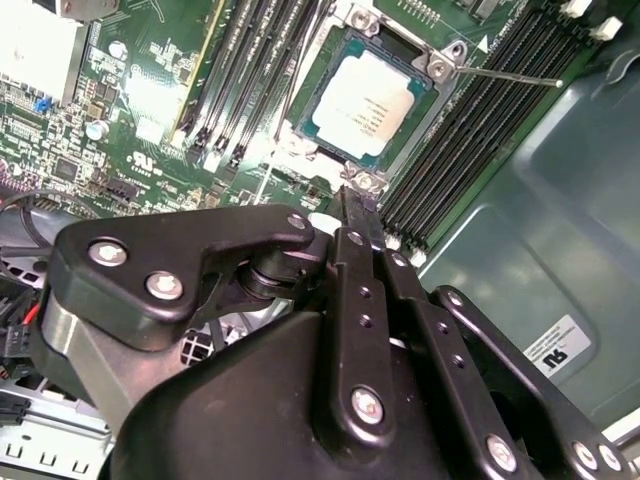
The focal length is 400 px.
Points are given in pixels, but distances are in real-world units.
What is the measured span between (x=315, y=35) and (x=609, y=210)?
0.153m

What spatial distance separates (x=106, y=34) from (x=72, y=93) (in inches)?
1.42

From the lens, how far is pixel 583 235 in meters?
0.166

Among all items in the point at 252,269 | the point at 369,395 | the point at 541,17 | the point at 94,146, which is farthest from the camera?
the point at 94,146

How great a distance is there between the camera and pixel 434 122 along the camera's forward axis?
217 millimetres

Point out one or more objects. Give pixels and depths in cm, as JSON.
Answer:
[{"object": "cpu", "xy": [364, 99], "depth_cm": 20.2}]

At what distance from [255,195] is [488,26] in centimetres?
15.2

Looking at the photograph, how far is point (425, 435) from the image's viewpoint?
2.86 inches

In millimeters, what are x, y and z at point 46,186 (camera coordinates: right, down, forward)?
(-162, -31, 233)

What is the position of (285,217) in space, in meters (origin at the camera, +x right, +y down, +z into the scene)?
(-0.010, -0.006, 0.116)

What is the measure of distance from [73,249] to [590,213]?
0.618 ft

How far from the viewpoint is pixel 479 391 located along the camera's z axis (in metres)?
0.079

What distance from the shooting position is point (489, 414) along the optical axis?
73 mm

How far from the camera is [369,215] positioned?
150 millimetres

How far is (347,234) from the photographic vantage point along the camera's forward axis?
4.86 inches

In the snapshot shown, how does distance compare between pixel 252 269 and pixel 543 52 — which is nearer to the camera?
pixel 252 269

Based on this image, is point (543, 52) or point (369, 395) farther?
point (543, 52)

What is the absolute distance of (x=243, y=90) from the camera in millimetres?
204
